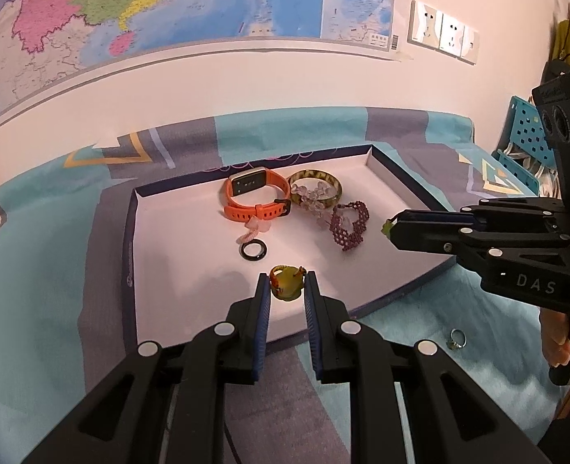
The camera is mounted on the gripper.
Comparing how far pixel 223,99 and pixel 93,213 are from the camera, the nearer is pixel 93,213.
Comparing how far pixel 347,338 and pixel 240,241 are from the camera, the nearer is pixel 347,338.
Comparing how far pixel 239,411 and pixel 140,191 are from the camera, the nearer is pixel 239,411.
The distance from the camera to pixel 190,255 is 8 inches.
